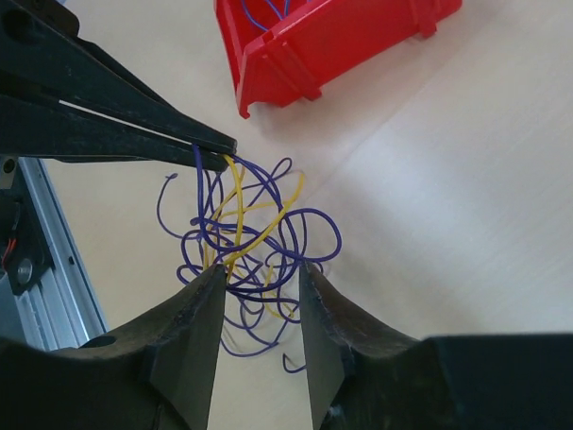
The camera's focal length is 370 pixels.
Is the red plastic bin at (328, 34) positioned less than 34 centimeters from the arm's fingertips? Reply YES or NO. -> YES.
